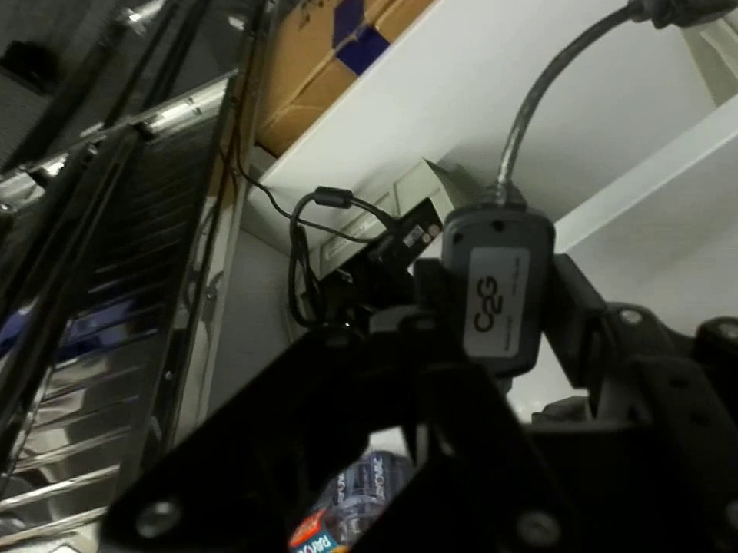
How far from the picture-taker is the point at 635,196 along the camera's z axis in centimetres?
21.8

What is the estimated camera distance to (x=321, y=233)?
58.2 centimetres

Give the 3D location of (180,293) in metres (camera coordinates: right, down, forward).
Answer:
(-0.144, 0.013, 0.444)

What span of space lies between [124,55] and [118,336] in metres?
0.92

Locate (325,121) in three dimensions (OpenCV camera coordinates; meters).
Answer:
(-0.041, -0.149, 0.541)

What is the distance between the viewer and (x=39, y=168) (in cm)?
80.4

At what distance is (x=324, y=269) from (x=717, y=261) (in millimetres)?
393

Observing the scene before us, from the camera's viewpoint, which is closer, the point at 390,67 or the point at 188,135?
the point at 390,67

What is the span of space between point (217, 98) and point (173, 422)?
49.1 centimetres

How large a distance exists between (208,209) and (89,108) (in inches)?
25.15

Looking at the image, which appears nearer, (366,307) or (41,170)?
(366,307)

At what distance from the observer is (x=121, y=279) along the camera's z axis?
0.53 metres

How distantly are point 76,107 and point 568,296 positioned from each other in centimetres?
112.5

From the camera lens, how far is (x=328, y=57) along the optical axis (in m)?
0.61

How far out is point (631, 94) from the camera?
0.52m

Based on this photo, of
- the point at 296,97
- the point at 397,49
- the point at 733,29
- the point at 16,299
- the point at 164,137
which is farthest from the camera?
the point at 164,137

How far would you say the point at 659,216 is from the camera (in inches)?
8.66

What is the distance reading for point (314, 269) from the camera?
593 millimetres

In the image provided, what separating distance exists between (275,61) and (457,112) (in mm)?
358

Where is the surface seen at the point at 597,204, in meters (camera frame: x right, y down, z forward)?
(0.097, -0.031, 0.232)

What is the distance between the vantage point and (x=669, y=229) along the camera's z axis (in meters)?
0.22

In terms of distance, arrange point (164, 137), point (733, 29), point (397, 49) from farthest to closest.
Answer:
1. point (164, 137)
2. point (397, 49)
3. point (733, 29)
